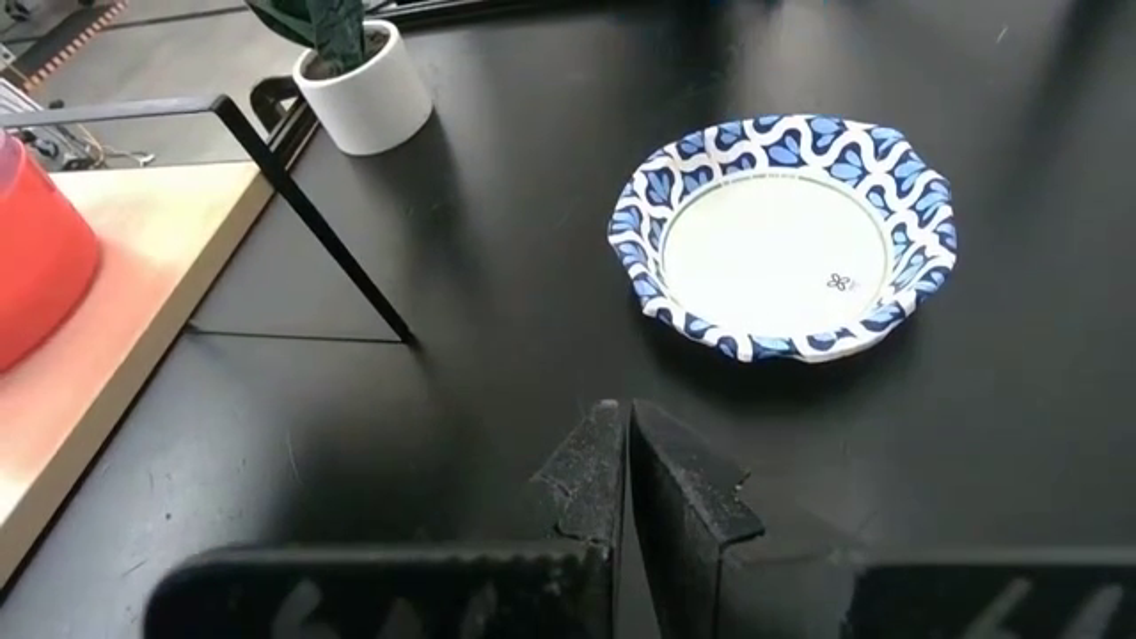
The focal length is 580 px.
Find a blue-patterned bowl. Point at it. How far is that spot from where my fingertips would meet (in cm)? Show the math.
Where the fingertips would meet: at (626, 426), depth ≈ 11.0 cm
Blue-patterned bowl: at (813, 187), depth ≈ 36.0 cm
Forward = object depth - fingertip depth = 36.0 - 11.0 = 25.0 cm
Right of the fingertips ≈ 14.1 cm
Down from the fingertips ≈ -10.6 cm
Straight-line distance = sqrt(forward^2 + right^2 + down^2) = sqrt(25.0^2 + 14.1^2 + (-10.6)^2) = 30.6 cm
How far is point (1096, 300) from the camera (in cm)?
28.8
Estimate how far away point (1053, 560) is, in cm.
3.5
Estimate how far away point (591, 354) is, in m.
0.34
